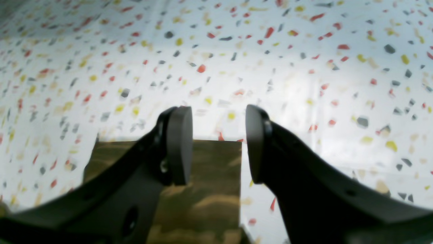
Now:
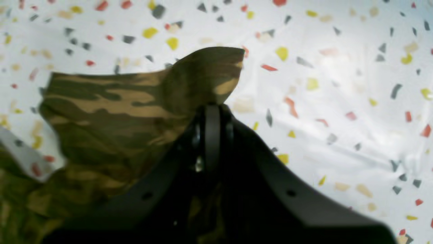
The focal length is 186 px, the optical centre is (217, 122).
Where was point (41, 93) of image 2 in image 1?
[42, 171]
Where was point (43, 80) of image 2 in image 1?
[43, 161]
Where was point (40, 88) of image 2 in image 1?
[41, 169]
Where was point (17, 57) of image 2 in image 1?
[21, 148]
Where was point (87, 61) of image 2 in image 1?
[76, 140]
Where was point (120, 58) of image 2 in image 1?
[100, 131]
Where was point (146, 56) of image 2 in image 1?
[119, 124]
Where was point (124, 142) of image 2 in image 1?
hidden
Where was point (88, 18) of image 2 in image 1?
[75, 109]
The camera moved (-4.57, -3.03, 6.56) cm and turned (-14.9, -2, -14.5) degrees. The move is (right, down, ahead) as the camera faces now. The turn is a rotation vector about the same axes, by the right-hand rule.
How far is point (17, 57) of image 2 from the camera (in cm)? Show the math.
In image 1: (21, 148)
Lens distortion: too large to triangulate
Estimated depth ≈ 19.8 cm
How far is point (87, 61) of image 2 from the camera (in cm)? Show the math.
In image 1: (76, 140)
Lens distortion: small
With the camera's turn undone = (76, 140) rotated by (14.9, 2, 14.5) degrees = (88, 56)
Shift in y = 56 − 61 = -5 px, too small to triangulate
Estimated depth ≈ 19.3 cm
